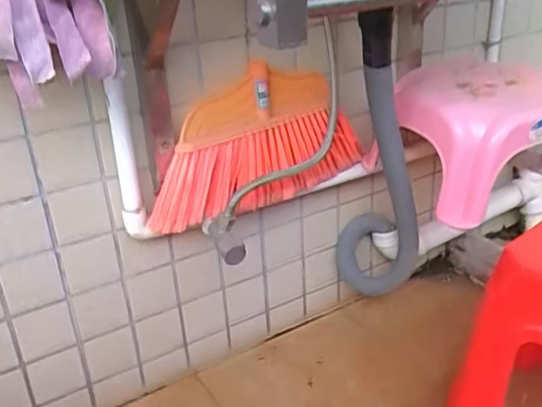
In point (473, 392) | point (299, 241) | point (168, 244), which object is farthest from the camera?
point (299, 241)

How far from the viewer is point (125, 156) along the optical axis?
2.576 ft

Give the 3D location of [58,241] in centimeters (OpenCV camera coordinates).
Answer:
(-28.3, 5.0, 77.8)

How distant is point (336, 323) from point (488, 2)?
622 mm

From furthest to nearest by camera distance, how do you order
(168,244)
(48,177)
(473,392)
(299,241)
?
(299,241)
(168,244)
(48,177)
(473,392)

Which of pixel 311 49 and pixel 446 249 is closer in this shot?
pixel 311 49

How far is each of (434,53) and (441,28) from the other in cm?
4.3

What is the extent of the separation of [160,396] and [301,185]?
15.99 inches

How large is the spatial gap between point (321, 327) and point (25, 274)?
0.531m

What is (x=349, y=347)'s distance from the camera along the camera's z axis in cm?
100.1

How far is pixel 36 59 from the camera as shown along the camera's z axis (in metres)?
0.529

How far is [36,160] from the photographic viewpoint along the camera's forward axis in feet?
2.398

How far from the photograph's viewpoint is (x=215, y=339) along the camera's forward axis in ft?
3.222

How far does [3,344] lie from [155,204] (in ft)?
0.910

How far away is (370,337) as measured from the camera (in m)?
1.028

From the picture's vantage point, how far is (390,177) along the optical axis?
3.055 feet

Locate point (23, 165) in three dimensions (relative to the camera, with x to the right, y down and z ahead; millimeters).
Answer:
(-307, -47, 722)

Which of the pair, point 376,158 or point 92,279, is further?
point 376,158

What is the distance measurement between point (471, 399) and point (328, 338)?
0.394m

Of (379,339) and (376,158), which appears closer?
(376,158)

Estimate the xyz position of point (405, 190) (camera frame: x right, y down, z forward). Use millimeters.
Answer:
(217, -20, 939)

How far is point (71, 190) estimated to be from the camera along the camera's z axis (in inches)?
30.22

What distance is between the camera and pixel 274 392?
916mm
